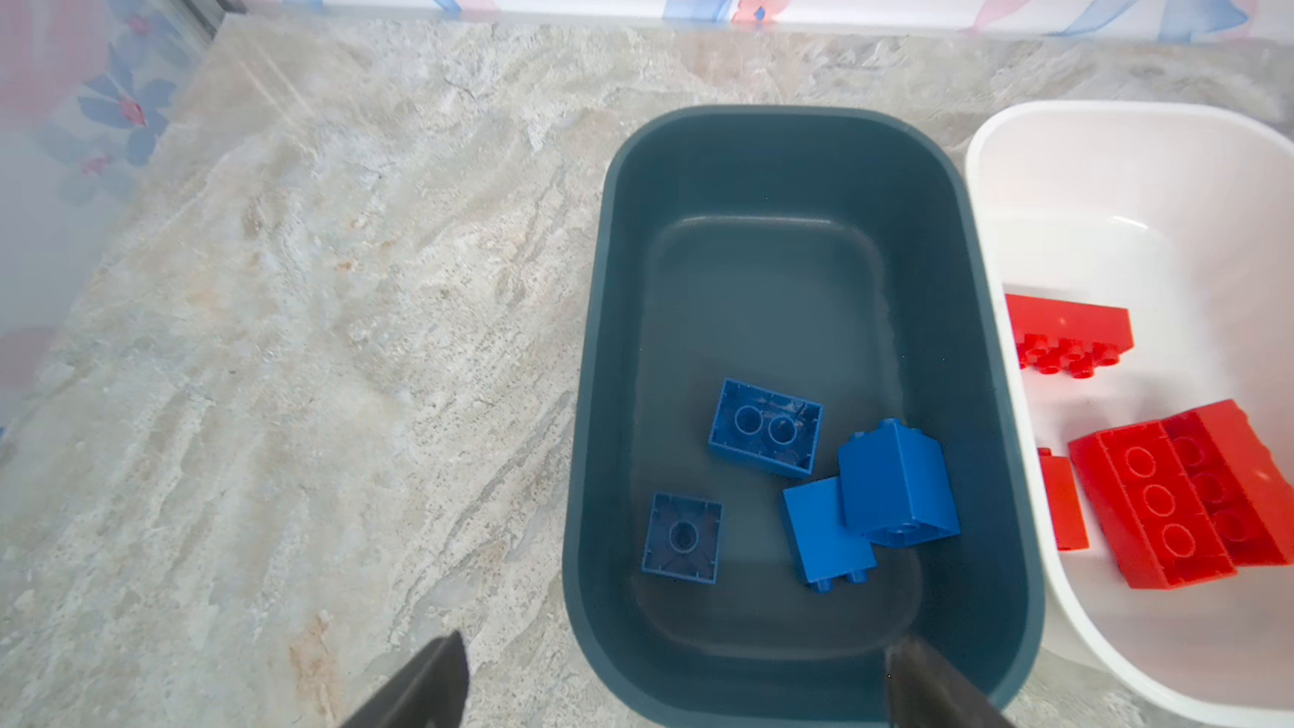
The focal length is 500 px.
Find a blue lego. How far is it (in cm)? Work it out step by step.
Location: (899, 505)
Edges: (842, 494), (945, 471)
Size in the image = √((945 − 842)² + (494 − 471)²) = 106 px
True size ≈ 4.4 cm
Depth = focal length × true size / size in the image = 500 × 4.4 / 106 = 20.8 cm
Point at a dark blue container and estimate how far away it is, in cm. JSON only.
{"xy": [789, 260], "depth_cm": 28.5}
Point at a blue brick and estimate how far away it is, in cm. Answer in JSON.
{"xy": [829, 554], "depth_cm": 21.9}
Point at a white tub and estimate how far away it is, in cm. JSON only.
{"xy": [1161, 210], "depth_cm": 27.7}
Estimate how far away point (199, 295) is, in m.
0.289
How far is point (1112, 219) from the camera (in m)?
0.288
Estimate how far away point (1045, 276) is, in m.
0.281
